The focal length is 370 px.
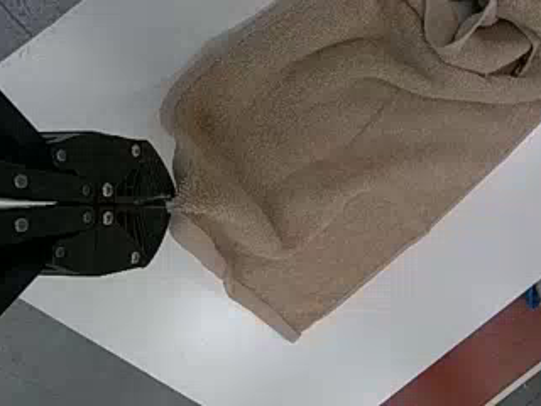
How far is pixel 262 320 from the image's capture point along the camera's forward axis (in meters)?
0.398

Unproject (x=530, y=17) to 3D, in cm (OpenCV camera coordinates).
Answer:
(20.9, -14.9, 27.9)

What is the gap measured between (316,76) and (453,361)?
2.342 meters

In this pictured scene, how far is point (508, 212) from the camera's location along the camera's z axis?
1.460 feet

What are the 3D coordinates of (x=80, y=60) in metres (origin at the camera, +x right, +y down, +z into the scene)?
(-0.128, -0.097, 0.255)

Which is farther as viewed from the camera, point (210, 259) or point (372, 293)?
point (372, 293)

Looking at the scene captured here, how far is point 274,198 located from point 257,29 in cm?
13.6

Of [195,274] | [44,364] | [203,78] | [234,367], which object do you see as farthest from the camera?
[44,364]

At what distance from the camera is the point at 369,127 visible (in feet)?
1.074

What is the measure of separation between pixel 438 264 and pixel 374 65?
278 millimetres

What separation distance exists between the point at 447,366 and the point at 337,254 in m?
2.189

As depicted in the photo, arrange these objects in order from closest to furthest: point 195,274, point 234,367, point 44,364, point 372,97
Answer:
point 372,97, point 195,274, point 234,367, point 44,364

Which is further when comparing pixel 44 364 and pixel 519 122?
pixel 44 364

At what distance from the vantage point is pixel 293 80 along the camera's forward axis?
292mm

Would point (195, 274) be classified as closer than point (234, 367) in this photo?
Yes

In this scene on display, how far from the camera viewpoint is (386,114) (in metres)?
0.325

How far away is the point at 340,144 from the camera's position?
0.327 m

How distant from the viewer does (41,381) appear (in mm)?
1358

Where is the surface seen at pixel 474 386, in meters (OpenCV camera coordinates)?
(1.327, 1.198, 2.296)

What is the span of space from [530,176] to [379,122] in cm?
24.7

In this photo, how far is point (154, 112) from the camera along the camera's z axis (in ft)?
0.925

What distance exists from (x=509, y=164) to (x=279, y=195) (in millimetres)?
289

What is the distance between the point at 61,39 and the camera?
24.8 cm
